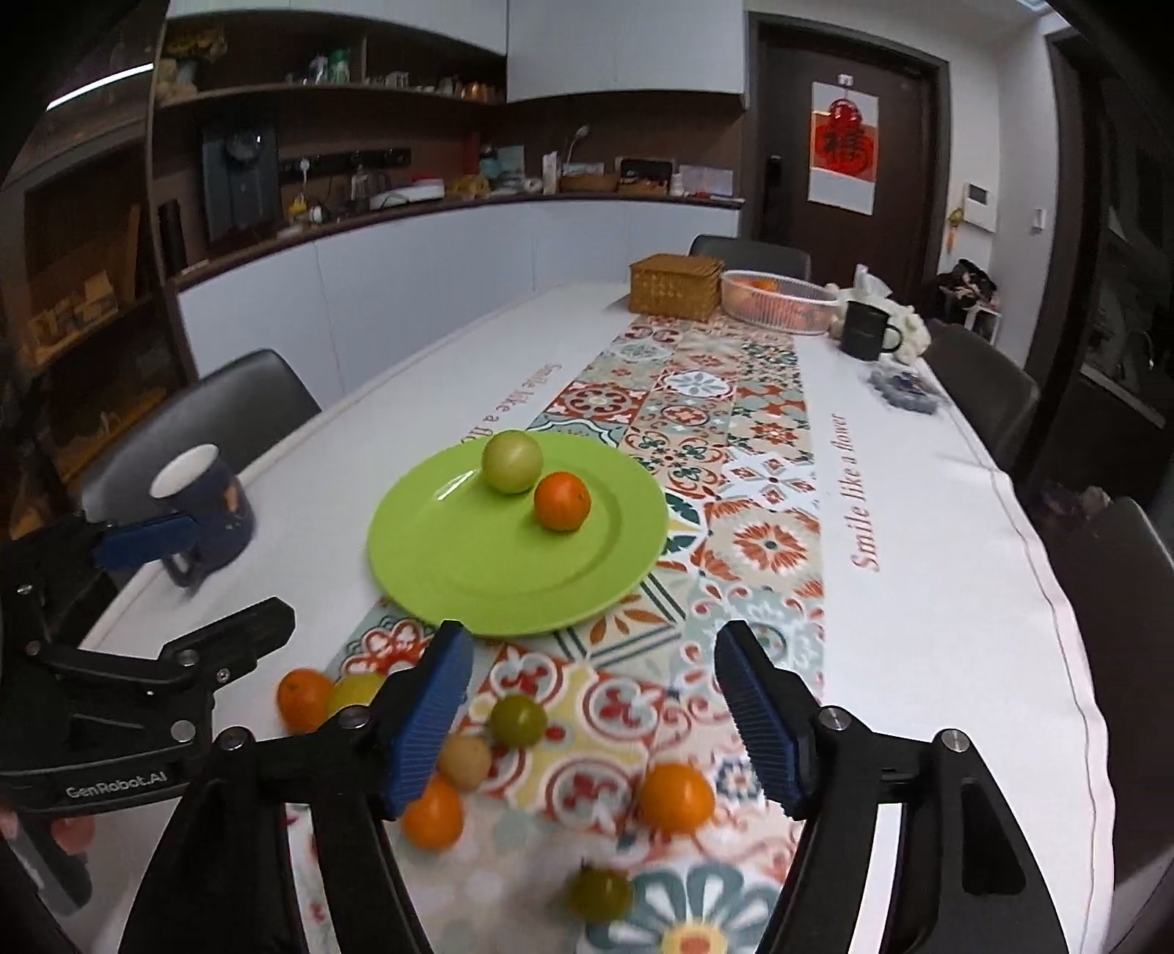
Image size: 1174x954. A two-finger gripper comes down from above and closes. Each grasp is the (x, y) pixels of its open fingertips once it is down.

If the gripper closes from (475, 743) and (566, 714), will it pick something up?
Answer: No

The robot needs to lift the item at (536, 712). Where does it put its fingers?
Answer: [[488, 701], [555, 757]]

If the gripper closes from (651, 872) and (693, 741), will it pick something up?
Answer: Yes

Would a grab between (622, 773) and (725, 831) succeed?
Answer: Yes

